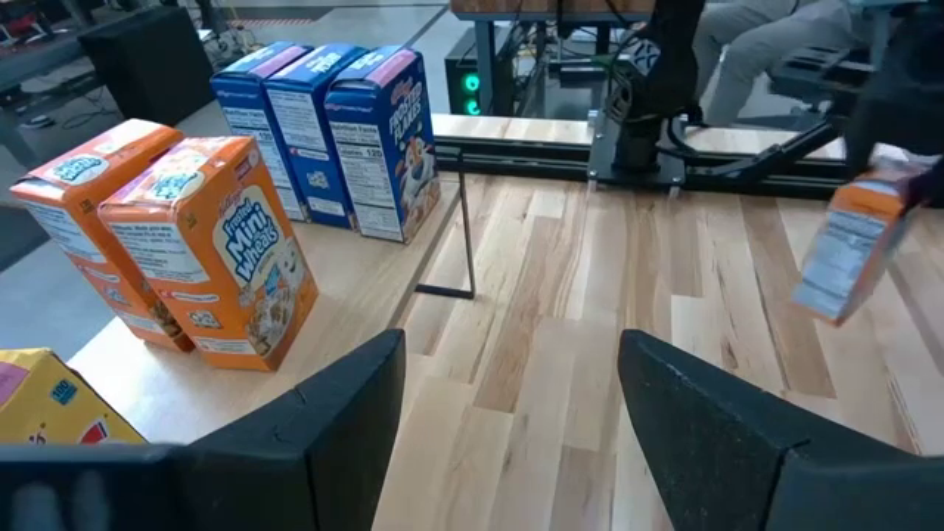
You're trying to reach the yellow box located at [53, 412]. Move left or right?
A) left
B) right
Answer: A) left
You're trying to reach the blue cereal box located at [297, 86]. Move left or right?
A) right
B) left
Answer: B) left
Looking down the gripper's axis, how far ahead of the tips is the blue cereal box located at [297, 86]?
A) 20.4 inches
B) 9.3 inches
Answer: B) 9.3 inches
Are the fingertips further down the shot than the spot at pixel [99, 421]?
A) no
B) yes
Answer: A) no
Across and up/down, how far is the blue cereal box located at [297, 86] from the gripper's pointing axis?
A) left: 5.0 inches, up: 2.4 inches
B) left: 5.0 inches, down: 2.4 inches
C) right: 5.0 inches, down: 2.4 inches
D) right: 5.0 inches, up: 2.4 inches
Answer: A) left: 5.0 inches, up: 2.4 inches
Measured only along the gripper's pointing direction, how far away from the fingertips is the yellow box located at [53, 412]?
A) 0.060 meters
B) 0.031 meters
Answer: B) 0.031 meters
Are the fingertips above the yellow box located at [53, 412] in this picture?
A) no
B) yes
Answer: B) yes
